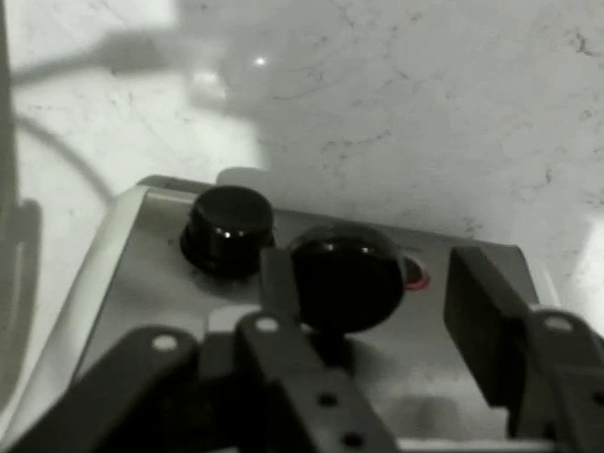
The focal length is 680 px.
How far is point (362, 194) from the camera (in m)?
0.259
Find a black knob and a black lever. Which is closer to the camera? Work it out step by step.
Black knob: at (231, 225), depth ≈ 19.9 cm
Black lever: at (354, 276), depth ≈ 16.4 cm
Depths: 16.4 < 19.9
Closer to the camera: black lever
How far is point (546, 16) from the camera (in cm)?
21.1
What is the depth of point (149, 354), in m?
0.114
